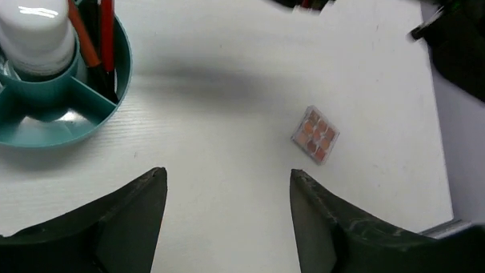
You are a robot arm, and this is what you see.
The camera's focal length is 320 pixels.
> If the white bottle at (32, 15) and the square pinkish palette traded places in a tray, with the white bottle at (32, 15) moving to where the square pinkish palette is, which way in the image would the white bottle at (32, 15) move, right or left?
right
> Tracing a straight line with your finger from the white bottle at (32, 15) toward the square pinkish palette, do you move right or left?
right
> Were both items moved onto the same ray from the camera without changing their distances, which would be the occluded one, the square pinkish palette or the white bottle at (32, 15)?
the square pinkish palette
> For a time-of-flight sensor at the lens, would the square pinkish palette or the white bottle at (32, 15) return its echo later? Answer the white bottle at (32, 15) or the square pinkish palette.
the square pinkish palette
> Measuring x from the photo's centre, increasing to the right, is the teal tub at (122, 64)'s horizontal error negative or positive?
negative
